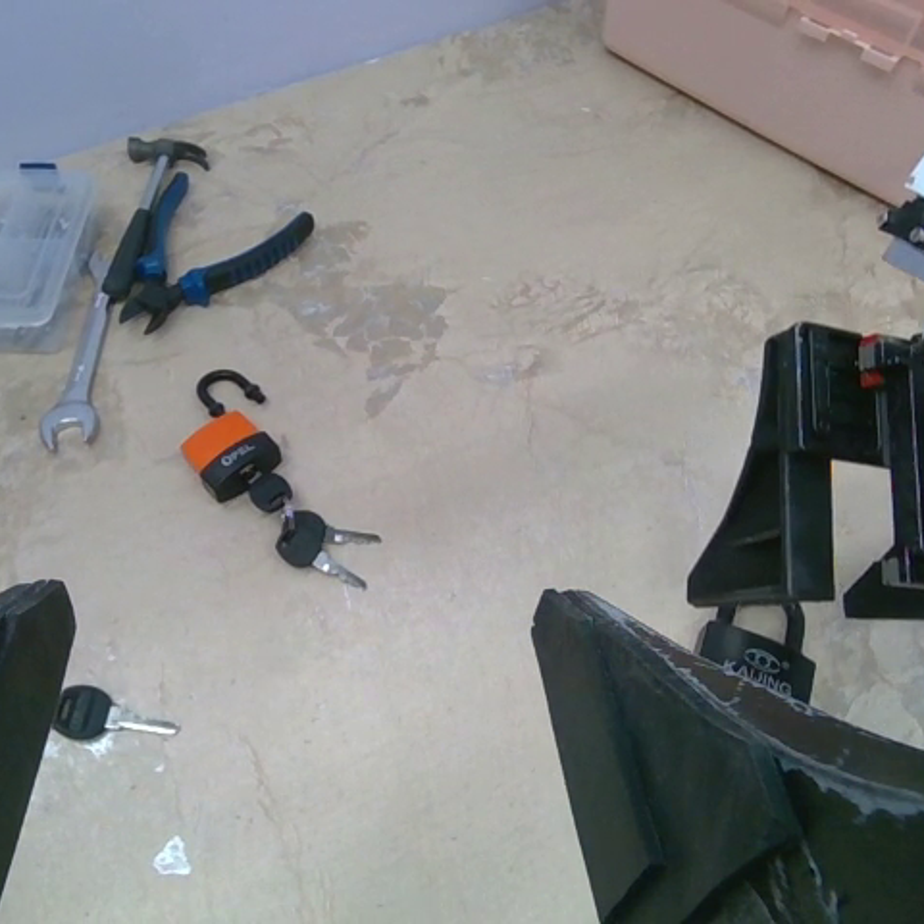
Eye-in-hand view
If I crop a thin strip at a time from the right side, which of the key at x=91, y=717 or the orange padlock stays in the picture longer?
The key.
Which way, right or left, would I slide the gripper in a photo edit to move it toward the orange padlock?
Left.
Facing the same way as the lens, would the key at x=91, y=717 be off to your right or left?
Left.
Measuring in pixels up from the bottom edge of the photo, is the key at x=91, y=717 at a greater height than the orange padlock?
No.
